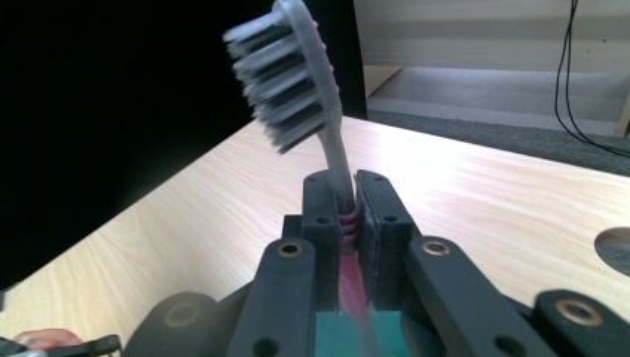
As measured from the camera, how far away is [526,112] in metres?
1.436

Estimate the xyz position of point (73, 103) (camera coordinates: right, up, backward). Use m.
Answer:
(-0.594, 0.184, -0.789)

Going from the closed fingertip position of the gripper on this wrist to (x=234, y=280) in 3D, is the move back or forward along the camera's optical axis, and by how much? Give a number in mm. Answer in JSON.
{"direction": "forward", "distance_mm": 227}

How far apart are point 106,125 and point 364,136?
2.389ft

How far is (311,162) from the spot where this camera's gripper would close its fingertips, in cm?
35.2

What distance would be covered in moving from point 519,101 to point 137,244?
1.671 m

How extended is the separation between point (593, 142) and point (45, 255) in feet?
6.050

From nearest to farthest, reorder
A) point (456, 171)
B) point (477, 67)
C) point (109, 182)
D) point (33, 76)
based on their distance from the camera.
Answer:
point (456, 171), point (33, 76), point (109, 182), point (477, 67)

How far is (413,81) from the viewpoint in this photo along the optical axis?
199.1 centimetres

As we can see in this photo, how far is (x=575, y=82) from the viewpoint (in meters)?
1.483

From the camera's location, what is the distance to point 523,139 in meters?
1.323

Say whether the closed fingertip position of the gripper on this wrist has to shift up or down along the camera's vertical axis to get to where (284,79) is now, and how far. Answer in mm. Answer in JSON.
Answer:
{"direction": "up", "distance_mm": 30}

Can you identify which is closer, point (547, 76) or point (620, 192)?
point (620, 192)

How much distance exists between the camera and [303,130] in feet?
0.270

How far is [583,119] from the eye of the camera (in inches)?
50.83

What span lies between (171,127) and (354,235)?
0.960 meters

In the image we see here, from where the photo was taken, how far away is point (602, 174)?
304 mm

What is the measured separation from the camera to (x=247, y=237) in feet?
1.259

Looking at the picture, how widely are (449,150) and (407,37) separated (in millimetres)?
1269

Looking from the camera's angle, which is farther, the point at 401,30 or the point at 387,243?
the point at 401,30

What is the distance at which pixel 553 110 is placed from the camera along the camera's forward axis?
138.5cm

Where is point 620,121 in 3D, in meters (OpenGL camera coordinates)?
(1.114, 0.207, -1.169)

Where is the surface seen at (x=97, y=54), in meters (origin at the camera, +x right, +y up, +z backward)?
(-0.526, 0.300, -0.776)

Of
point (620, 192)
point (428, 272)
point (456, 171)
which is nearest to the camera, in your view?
point (428, 272)

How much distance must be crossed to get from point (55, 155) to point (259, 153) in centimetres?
63.1

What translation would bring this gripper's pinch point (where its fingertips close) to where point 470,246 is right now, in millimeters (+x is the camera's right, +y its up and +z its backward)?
(131, -55, -177)

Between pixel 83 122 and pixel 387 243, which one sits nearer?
pixel 387 243
